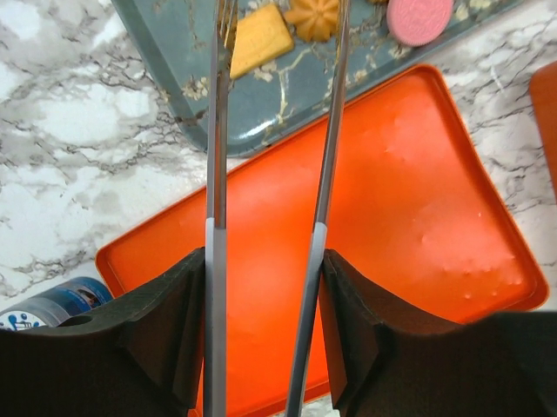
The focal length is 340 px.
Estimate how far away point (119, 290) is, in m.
0.312
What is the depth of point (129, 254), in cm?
30.9
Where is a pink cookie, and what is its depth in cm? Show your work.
Position in the image: (416, 22)
Opposite edges: (387, 23), (447, 23)
Apparent span = 447 - 387 = 60 px
Physical span ≈ 4.3 cm
Distance = focal length · physical span / apparent span = 340 · 4.3 / 60 = 24.4 cm
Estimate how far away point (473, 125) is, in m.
0.254
